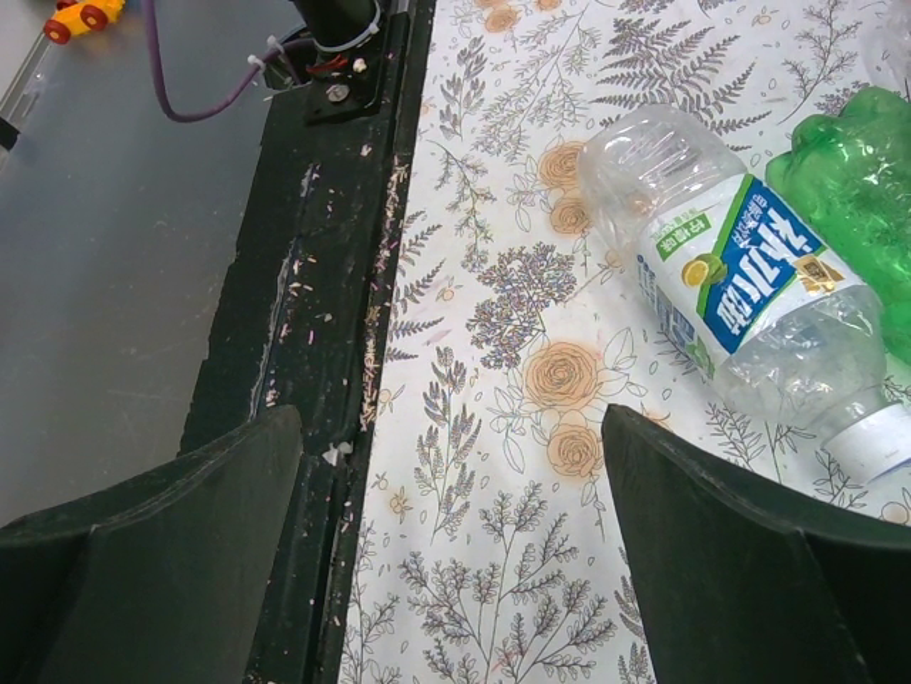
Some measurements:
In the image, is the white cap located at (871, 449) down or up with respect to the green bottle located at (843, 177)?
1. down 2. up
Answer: 1. down
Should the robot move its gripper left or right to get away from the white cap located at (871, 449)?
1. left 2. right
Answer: 1. left
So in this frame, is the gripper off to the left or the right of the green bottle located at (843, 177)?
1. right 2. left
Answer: 2. left
